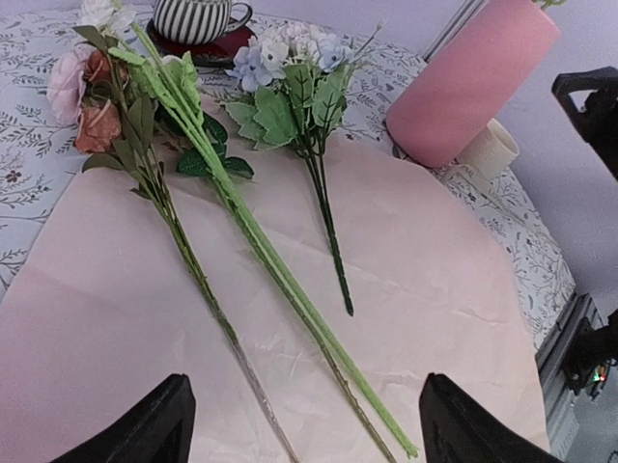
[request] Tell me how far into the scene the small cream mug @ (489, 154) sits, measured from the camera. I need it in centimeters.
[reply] 46.5 cm
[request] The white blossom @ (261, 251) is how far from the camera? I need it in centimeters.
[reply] 25.5 cm
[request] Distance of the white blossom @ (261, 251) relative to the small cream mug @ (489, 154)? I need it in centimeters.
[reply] 41.4 cm
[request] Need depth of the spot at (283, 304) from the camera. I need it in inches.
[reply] 10.0 in
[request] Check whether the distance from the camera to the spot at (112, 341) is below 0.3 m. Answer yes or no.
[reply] Yes
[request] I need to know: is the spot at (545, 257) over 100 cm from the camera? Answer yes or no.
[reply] No
